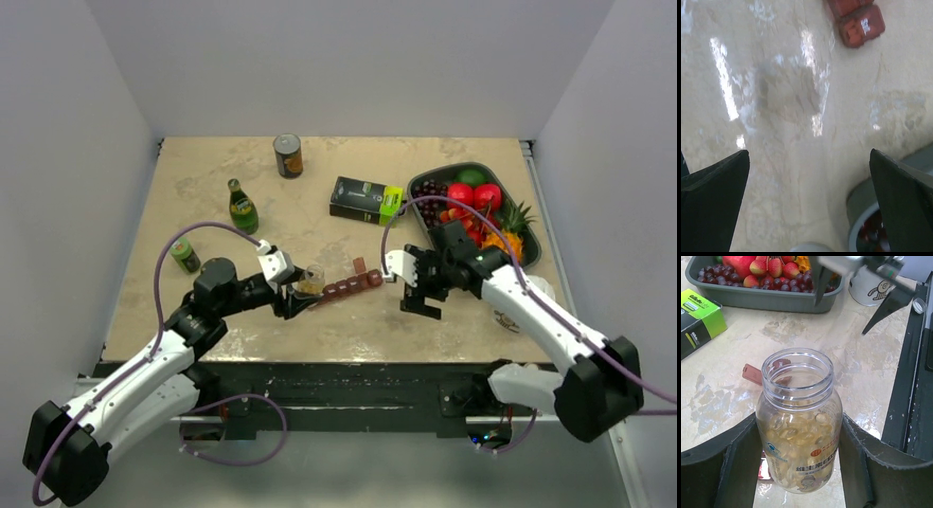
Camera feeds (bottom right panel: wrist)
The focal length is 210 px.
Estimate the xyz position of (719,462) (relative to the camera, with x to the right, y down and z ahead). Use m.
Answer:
(-0.033, 0.030, 0.076)

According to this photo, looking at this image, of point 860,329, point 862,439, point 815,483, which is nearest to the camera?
point 862,439

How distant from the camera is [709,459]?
6.9 cm

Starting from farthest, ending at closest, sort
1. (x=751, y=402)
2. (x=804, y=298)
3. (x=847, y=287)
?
1. (x=847, y=287)
2. (x=804, y=298)
3. (x=751, y=402)

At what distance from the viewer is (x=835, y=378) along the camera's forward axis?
15.24 inches

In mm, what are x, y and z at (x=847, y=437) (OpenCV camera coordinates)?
(22, 29, 108)

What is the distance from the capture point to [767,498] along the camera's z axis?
0.903 ft

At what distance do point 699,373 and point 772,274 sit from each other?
0.282 m

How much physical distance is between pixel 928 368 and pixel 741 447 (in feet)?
1.353

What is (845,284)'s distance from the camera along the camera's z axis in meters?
0.555

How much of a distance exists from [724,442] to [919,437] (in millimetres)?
330

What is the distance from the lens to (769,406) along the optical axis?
0.338 feet

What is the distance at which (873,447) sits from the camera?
0.274ft

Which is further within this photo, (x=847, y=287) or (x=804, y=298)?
(x=847, y=287)

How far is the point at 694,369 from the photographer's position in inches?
15.09

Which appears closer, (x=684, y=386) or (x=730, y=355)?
(x=684, y=386)

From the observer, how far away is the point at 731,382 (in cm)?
37.2

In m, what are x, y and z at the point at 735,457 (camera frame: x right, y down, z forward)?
(-0.030, 0.032, 0.088)

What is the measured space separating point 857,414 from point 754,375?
186 millimetres

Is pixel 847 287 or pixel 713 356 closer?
pixel 713 356

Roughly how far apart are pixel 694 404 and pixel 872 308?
44.4 cm

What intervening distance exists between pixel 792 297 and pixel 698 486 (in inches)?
16.70

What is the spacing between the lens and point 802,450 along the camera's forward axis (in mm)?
107
